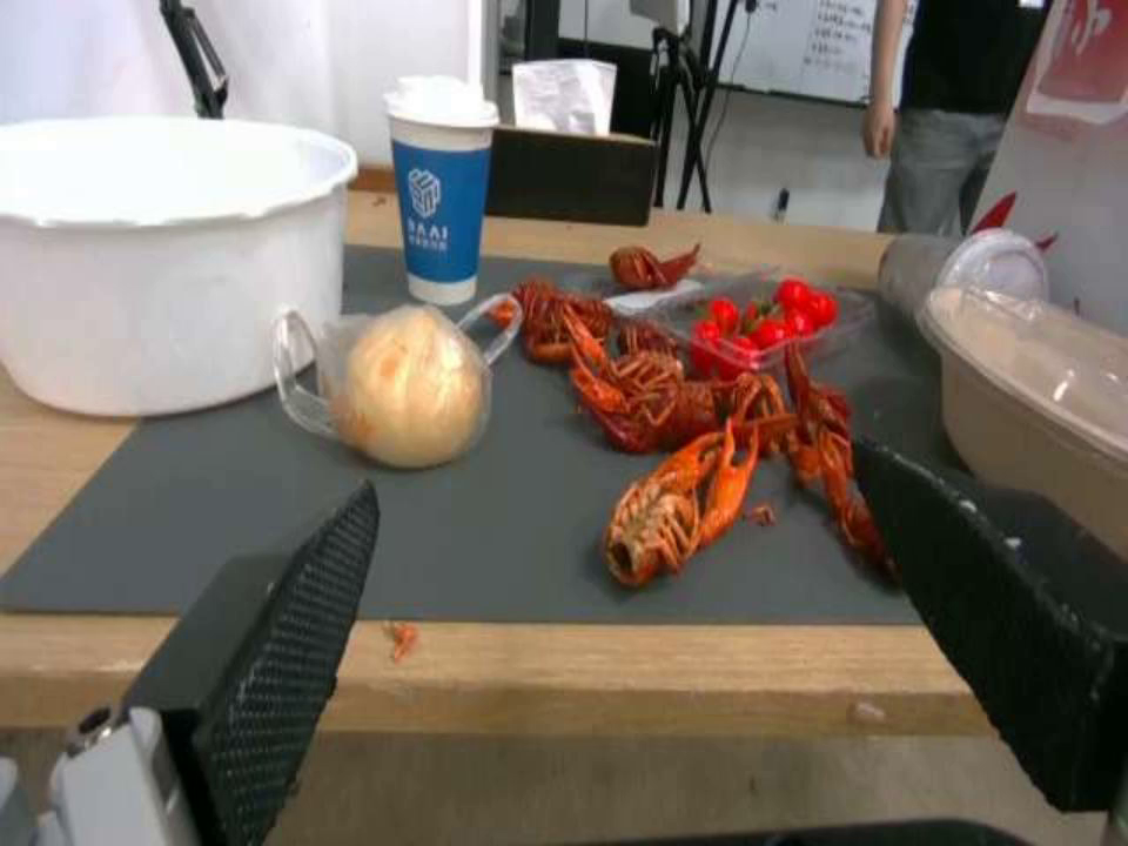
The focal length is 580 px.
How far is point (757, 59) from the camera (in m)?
2.315
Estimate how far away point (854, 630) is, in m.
0.255
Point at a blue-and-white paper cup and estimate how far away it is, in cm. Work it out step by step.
Pixel: (441, 119)
Edge pixels: (398, 194), (487, 183)
Apparent size = √((487 - 398)² + (194 - 183)²) = 90 px
Physical size ≈ 6.7 cm
Depth = focal length × physical size / apparent size = 580 × 6.7 / 90 = 43.2 cm
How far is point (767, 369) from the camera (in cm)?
38.3
